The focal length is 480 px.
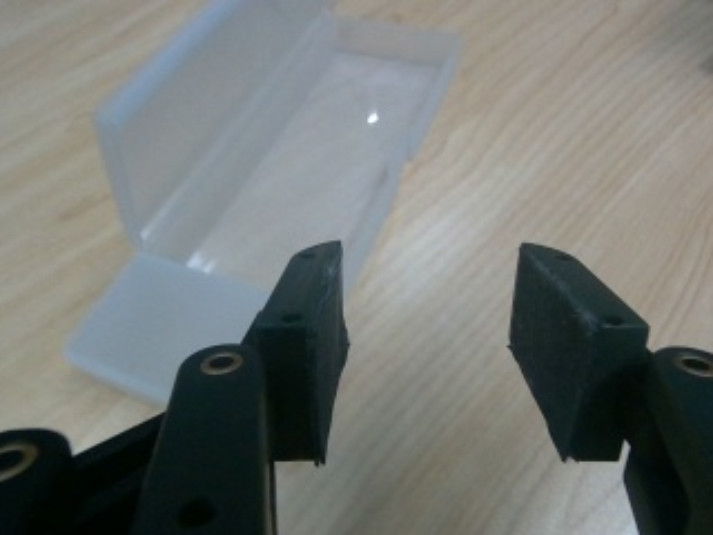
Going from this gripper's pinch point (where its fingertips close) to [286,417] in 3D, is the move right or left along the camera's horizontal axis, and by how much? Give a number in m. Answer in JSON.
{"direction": "left", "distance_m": 0.028}

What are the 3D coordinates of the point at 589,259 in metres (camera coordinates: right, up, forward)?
(0.091, 0.003, 0.182)

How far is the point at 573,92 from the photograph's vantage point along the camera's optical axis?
23.6cm

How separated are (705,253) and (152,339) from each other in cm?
20.4

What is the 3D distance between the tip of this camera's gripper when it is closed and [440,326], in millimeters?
64

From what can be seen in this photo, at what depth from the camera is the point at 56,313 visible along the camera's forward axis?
0.191 m

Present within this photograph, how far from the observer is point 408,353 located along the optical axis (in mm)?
169

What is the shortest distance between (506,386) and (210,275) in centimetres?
10.7

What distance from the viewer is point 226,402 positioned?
0.066 m

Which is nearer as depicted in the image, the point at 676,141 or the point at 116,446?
the point at 116,446

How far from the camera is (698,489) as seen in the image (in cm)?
5.2

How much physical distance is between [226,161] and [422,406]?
140 millimetres

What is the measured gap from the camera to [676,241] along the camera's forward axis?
0.599ft

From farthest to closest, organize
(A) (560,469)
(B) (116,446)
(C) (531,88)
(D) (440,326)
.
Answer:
(C) (531,88) → (D) (440,326) → (A) (560,469) → (B) (116,446)

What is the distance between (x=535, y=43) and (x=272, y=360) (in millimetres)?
257

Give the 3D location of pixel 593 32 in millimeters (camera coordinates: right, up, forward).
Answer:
(134, 133, 263)

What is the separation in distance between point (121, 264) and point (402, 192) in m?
0.120

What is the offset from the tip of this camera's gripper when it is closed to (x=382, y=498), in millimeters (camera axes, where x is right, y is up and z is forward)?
(-9, -63, 32)

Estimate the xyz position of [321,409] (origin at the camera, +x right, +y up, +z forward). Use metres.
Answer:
(-0.006, -0.024, 0.083)

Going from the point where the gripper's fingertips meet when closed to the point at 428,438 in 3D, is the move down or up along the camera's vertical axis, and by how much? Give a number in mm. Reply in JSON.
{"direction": "down", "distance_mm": 48}

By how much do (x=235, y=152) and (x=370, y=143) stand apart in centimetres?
6.3

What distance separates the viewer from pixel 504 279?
0.593 feet

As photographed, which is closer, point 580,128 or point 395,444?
point 395,444

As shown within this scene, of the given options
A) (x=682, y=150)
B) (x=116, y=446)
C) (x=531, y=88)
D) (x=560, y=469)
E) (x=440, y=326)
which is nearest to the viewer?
(x=116, y=446)

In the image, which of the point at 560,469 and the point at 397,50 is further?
the point at 397,50

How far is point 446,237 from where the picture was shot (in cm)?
19.4

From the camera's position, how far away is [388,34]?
26.7cm
